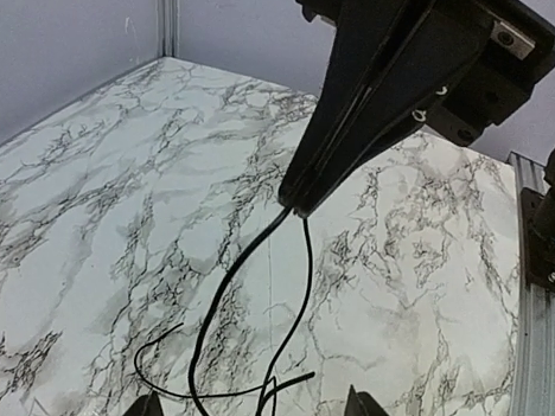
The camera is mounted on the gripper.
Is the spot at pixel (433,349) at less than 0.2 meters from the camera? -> no
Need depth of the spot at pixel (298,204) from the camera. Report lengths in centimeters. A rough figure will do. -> approximately 12 centimeters
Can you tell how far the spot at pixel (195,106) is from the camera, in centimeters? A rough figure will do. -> approximately 61 centimeters
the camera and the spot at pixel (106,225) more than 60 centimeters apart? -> no
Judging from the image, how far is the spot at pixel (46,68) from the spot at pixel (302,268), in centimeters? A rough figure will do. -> approximately 51 centimeters
